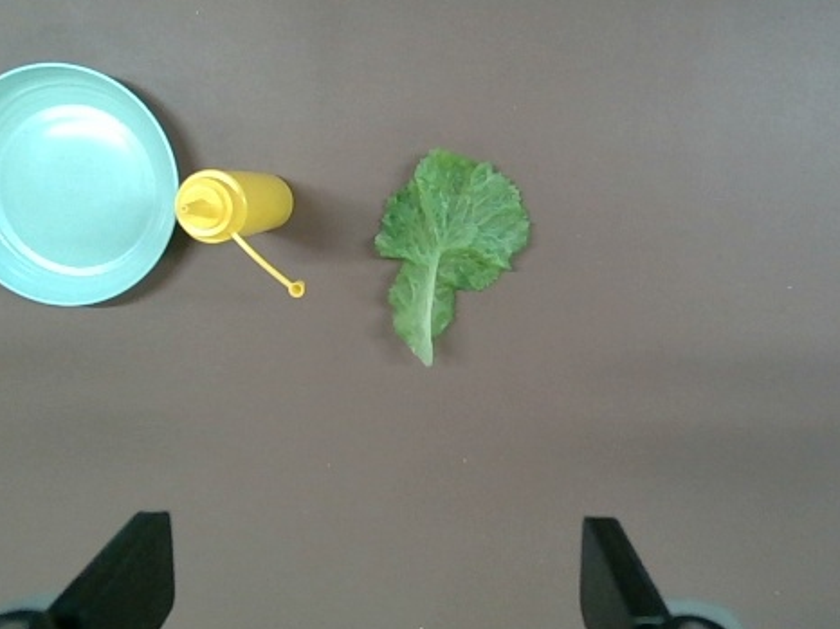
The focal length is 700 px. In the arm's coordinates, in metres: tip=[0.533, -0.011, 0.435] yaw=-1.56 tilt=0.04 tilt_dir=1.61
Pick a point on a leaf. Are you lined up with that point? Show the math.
Leaf: pixel (455, 229)
Where the gripper would land: (433, 292)
Gap right in the image: about 0.018 m
Gap up in the image: about 0.051 m
Image right, in the arm's axes = (cos(yaw), sin(yaw)) = (cos(-1.56), sin(-1.56)) = (0.011, -1.000)
Image up, in the arm's axes = (-sin(yaw), cos(yaw)) = (1.000, 0.011)
Move = gap right * image right + gap up * image up = 0.018 * (0.011, -1.000) + 0.051 * (1.000, 0.011) = (0.051, -0.017) m
Target = tip + move = (0.533, -0.011) + (0.051, -0.017) = (0.584, -0.028) m
Length of the move = sqrt(0.051^2 + (-0.017)^2) = 0.054 m
Lined up (within 0.02 m)? 0.054 >= 0.02, so no
